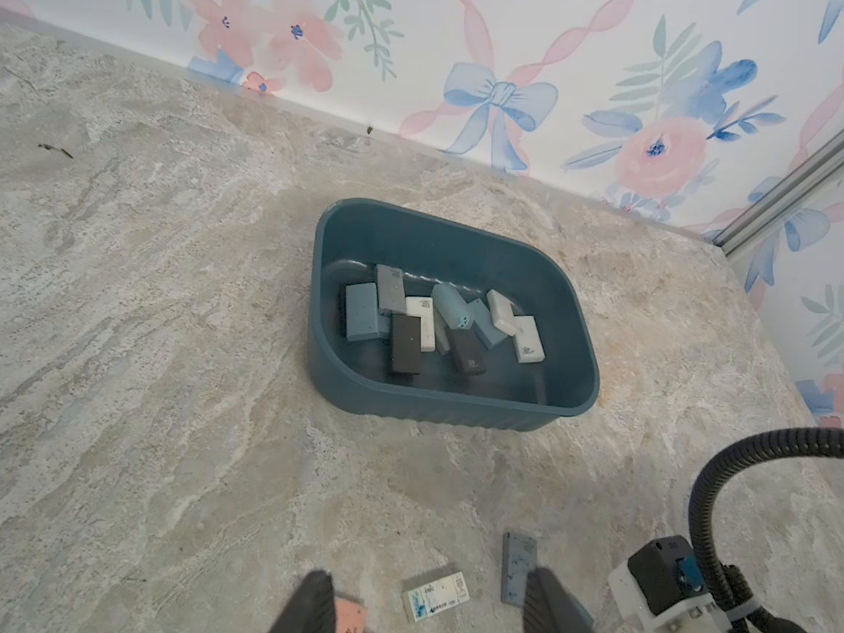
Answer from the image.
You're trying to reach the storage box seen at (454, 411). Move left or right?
Right
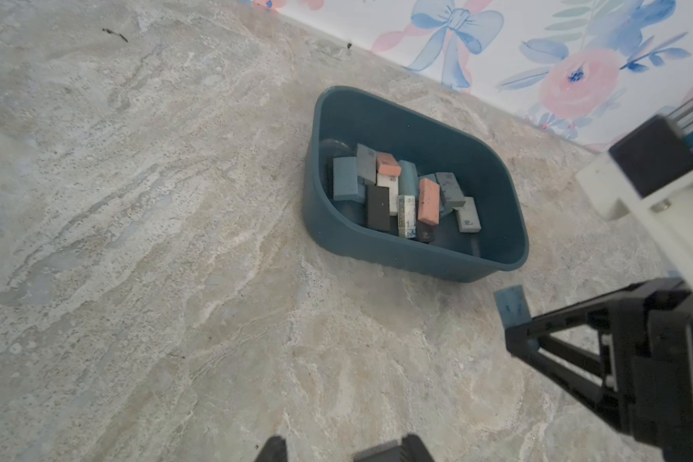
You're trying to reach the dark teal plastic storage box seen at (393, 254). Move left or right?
Right
